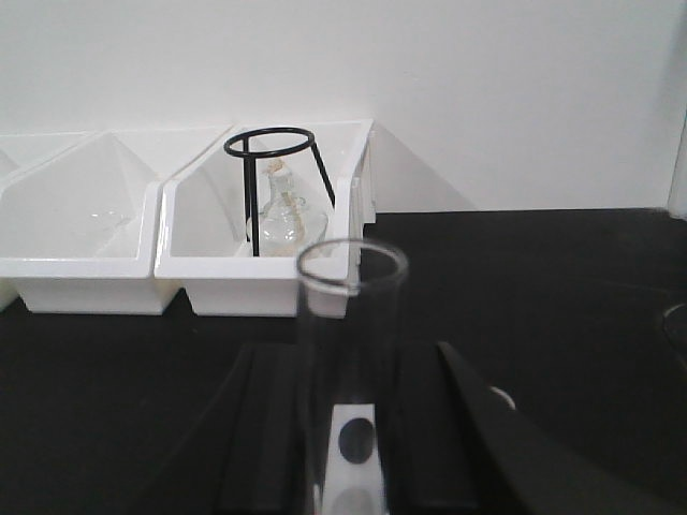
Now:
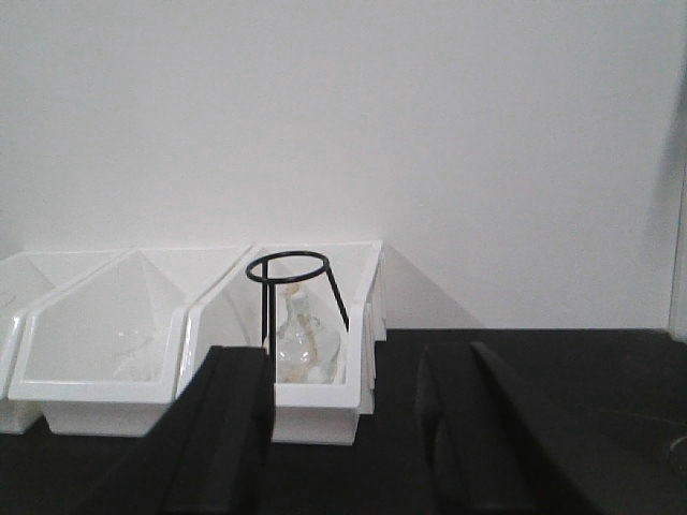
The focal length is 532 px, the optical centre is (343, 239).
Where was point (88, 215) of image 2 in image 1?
[51, 91]
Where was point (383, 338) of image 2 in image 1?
[373, 220]
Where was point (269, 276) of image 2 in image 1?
[250, 150]
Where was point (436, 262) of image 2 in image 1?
[429, 141]
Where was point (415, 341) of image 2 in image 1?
[406, 225]
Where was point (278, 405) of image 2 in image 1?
[264, 277]
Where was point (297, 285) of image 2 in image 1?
[281, 162]
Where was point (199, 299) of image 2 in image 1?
[174, 174]
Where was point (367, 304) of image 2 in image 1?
[355, 178]
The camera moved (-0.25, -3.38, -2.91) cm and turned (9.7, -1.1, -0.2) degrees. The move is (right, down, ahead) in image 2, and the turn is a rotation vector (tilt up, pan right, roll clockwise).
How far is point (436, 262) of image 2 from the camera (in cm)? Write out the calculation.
In image 1: (429, 141)
Lens distortion: small
Corrected for the turn = (429, 141) rotated by (-9.7, 1.1, 0.2) degrees = (438, 232)
Shift in y = 232 - 262 = -30 px
Pixels from centre = 232 - 239 = -7 px
Depth = (focal length * move down - pixels from centre * move ahead) / shift = (532 * (-3.38) - (-7) * (-2.91)) / (-30) = (-1798.16 - 20.37) / (-30) = -1818.53 / (-30) = 60.6 cm
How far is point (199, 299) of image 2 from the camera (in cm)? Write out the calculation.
In image 1: (174, 174)
Lens distortion: small
Corrected for the turn = (174, 174) rotated by (-9.7, 1.1, 0.2) degrees = (186, 264)
Shift in y = 264 - 299 = -35 px
Pixels from centre = 264 - 239 = 25 px
Depth = (focal length * move down - pixels from centre * move ahead) / shift = (532 * (-3.38) - 25 * (-2.91)) / (-35) = (-1798.16 - (-72.75)) / (-35) = -1725.41 / (-35) = 49.3 cm
